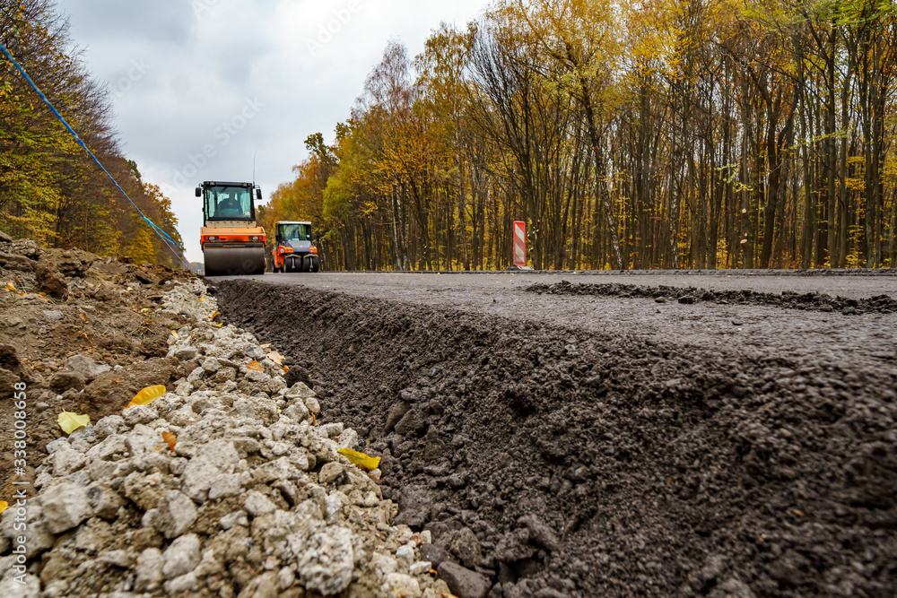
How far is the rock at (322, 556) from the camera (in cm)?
131.7
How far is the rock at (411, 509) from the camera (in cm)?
179.7
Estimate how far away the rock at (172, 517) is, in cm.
141.8
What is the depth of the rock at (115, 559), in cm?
129.4
